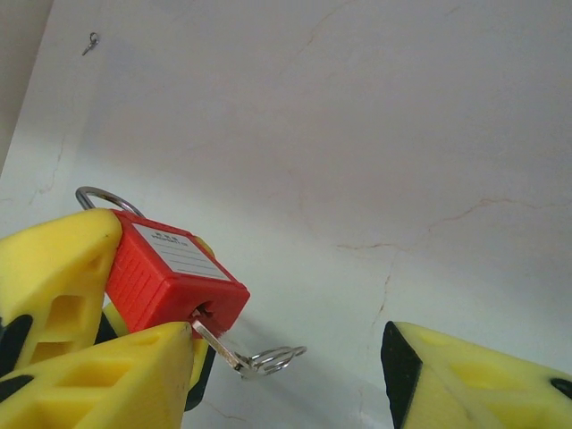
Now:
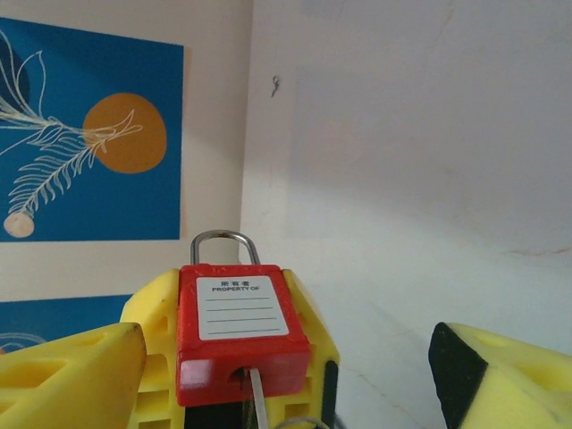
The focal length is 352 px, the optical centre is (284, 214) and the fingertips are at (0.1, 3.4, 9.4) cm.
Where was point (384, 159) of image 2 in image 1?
[225, 151]
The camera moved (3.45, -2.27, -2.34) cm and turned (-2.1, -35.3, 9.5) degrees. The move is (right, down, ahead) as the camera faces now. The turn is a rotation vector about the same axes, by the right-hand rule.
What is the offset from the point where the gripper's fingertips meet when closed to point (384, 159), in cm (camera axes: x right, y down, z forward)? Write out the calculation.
In image 1: (225, 151)
Lens distortion: small
Corrected for the turn = (225, 151) rotated by (2.1, 35.3, -9.5) degrees = (441, 123)
Parallax in x = 441 - 384 = 57 px
Pixels from centre = 441 - 284 = 157 px
Depth = (focal length · move right - pixels from centre · move ahead) / parallax = (352 · 3.45 - 157 · (-2.34)) / 57 = (1214.4 - (-367.38)) / 57 = 1581.78 / 57 = 27.8 cm
Right of the camera = (x - centre x) · depth / focal length = (384 - 284) · 27.8 / 352 = 7.9 cm
Down from the camera = (y - centre y) · depth / focal length = (159 - 214) · 27.8 / 352 = -4.3 cm
From the fingertips = (right, down, depth) - fingertips = (7.9, -4.3, 27.8) - (0.1, 3.4, 9.4) = (7.8, -7.7, 18.4) cm
Would the fingertips close on that exact spot? no
